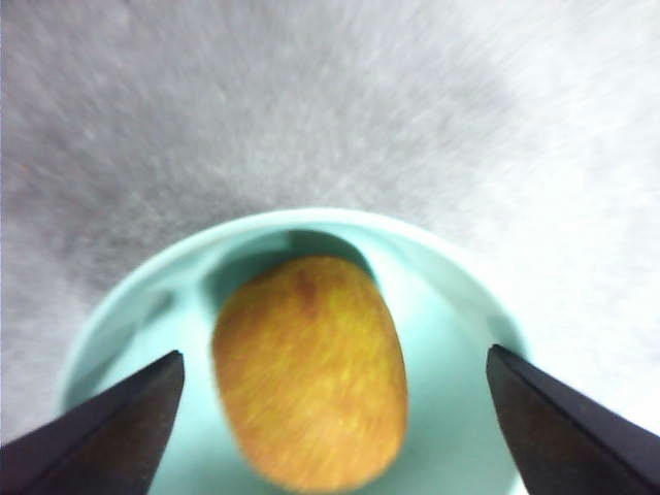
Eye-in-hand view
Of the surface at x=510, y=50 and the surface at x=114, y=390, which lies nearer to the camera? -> the surface at x=114, y=390
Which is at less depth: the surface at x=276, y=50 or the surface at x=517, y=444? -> the surface at x=517, y=444
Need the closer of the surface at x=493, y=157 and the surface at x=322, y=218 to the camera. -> the surface at x=322, y=218
